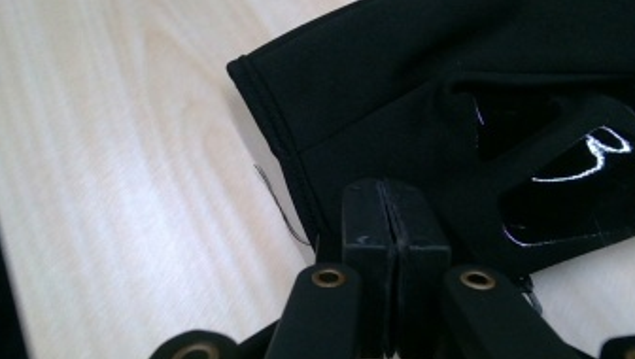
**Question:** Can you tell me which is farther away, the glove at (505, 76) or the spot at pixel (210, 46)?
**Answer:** the spot at pixel (210, 46)

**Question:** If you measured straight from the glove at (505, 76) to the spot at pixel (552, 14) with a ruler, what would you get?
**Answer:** around 3.1 cm

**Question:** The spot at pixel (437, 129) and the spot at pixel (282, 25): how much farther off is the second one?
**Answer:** around 4.1 cm

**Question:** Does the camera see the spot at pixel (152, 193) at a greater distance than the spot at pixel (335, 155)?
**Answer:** yes

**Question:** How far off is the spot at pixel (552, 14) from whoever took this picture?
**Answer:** around 12.4 cm

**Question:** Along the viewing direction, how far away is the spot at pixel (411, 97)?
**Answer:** around 11.6 cm

